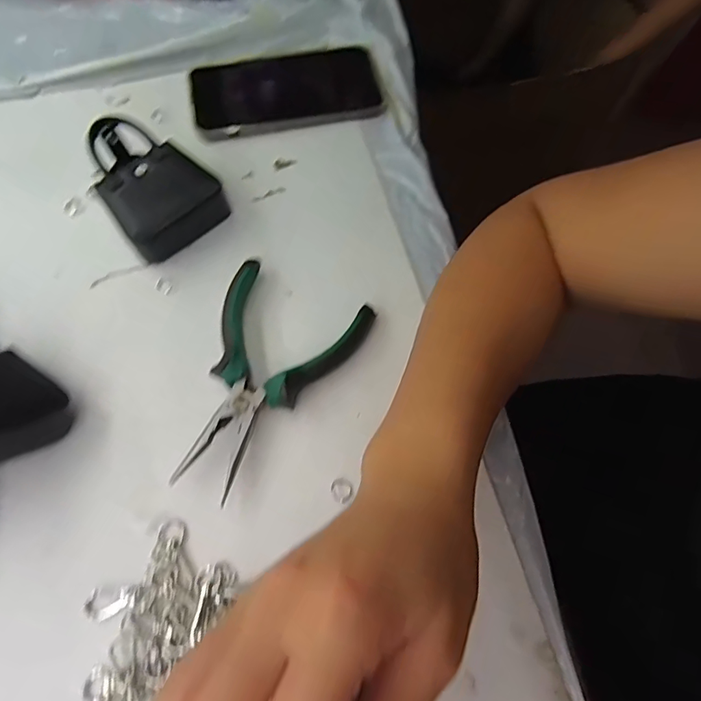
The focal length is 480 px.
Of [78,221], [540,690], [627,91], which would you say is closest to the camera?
[540,690]

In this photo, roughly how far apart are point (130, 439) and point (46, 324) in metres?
0.107

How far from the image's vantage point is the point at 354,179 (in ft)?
1.250

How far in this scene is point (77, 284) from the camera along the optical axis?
34.3 centimetres

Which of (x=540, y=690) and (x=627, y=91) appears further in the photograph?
(x=627, y=91)

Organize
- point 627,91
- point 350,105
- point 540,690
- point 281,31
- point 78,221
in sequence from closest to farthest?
point 540,690
point 78,221
point 350,105
point 281,31
point 627,91

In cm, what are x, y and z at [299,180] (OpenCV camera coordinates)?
(-4.0, -13.5, 37.7)

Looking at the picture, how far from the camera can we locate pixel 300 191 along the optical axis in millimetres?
373

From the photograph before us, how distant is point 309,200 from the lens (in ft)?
1.216

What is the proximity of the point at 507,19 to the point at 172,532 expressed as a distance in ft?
4.005

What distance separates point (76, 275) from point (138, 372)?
10.2cm

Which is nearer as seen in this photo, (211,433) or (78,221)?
(211,433)

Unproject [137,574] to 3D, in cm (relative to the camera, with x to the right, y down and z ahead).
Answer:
(-11.8, 12.4, 26.5)

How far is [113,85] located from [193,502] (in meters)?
0.374

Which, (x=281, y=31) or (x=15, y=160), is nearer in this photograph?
(x=15, y=160)

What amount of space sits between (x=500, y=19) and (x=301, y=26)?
86.3cm

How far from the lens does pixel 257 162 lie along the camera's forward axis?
0.385m

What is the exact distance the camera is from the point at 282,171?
381 millimetres

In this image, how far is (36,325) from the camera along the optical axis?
32.4 centimetres

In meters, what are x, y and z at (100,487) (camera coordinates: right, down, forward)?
(-0.149, 0.081, 0.283)

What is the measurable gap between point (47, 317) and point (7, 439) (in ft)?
0.329

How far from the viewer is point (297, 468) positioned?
28.9 centimetres

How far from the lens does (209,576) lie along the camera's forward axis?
0.865 ft
